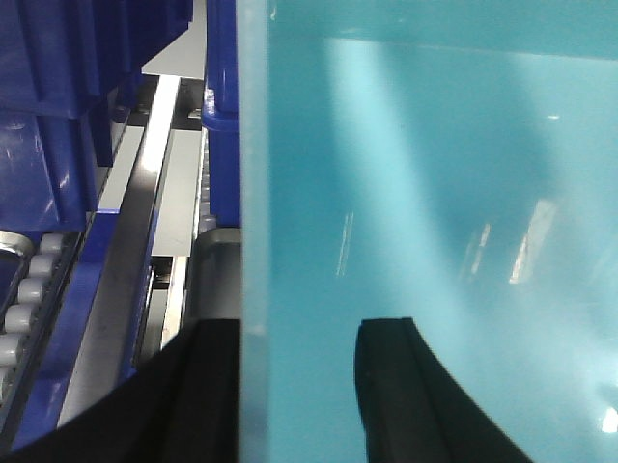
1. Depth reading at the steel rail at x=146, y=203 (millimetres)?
594
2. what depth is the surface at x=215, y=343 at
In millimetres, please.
95
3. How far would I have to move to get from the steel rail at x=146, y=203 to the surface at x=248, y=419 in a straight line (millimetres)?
537
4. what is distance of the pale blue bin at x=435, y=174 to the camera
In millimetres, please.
216
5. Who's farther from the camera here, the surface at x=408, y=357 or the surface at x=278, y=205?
surface at x=278, y=205
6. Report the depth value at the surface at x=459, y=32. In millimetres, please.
212
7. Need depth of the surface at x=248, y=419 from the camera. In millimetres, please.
90
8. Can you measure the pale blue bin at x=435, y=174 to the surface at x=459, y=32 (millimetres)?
63
